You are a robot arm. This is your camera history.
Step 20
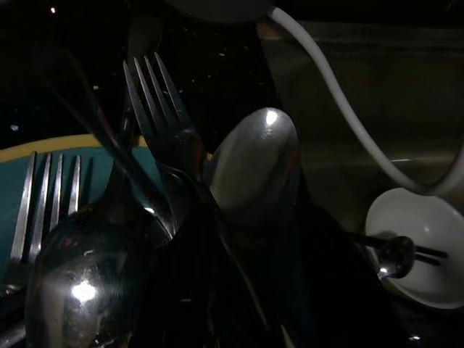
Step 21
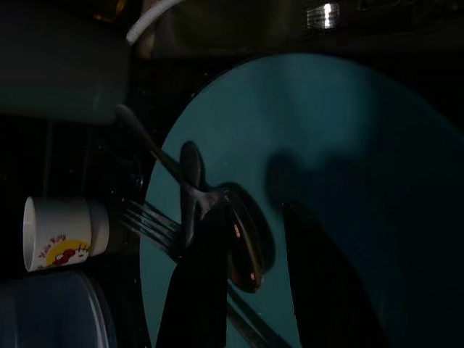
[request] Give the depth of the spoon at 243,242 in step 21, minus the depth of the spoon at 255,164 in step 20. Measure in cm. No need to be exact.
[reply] 3 centimetres
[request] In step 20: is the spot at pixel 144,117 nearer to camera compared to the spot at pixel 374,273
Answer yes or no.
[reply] no
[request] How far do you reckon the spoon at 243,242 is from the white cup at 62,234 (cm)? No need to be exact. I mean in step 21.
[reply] about 27 centimetres
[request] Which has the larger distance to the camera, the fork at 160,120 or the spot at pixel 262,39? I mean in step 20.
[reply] the spot at pixel 262,39
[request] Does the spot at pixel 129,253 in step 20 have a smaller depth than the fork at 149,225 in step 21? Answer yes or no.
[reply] yes
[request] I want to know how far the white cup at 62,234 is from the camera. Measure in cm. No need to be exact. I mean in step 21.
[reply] about 32 centimetres
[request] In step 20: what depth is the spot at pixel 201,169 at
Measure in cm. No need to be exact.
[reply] about 12 centimetres
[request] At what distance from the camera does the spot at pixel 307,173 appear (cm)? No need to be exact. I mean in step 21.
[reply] about 13 centimetres
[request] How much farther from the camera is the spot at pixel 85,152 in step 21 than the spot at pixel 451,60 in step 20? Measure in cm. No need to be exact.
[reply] 7 centimetres
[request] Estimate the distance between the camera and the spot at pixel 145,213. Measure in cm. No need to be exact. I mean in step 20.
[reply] about 12 centimetres
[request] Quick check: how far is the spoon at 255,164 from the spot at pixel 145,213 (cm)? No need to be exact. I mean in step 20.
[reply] about 5 centimetres
